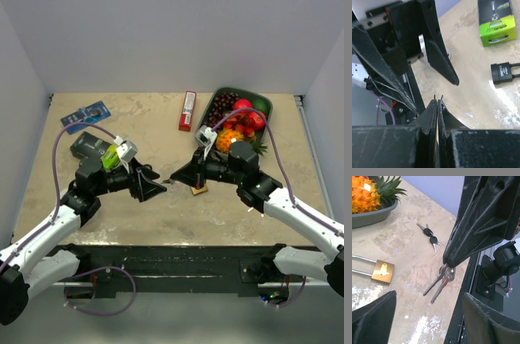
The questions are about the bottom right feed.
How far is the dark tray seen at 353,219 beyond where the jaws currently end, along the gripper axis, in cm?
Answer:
25.8 cm
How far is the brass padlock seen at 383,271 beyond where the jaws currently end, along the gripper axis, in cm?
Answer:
16.3 cm
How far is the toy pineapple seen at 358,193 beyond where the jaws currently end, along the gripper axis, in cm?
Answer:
30.1 cm
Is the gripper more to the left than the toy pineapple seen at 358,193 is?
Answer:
Nope
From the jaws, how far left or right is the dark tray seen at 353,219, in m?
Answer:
0.195 m left
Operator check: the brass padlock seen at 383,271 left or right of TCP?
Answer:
Left
